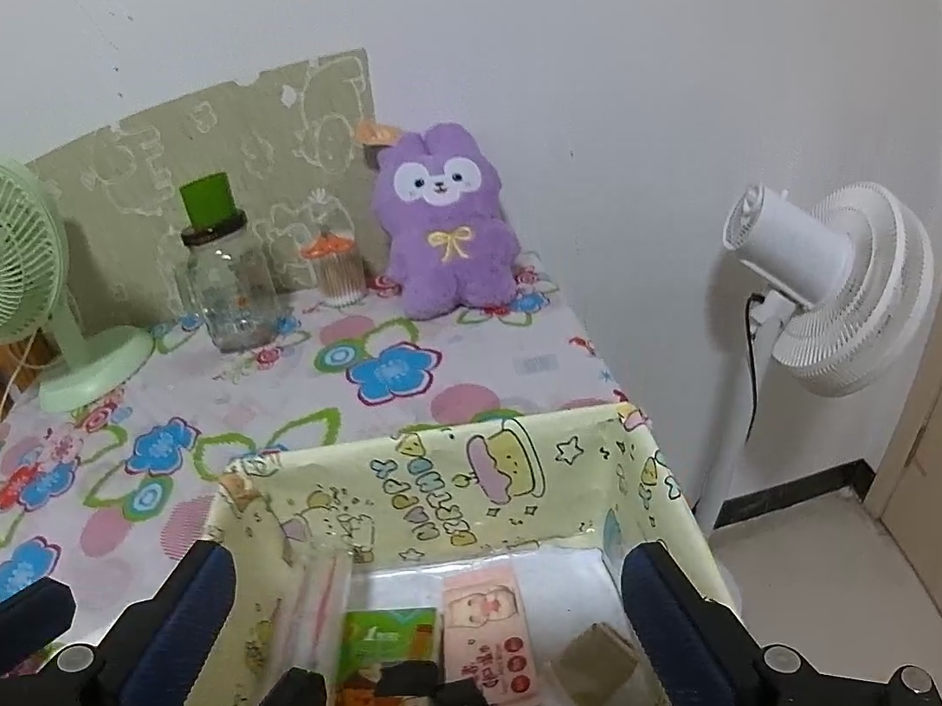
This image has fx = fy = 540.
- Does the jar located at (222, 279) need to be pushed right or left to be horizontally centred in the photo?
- right
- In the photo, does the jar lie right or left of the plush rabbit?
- left
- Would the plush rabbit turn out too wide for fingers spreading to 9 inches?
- no
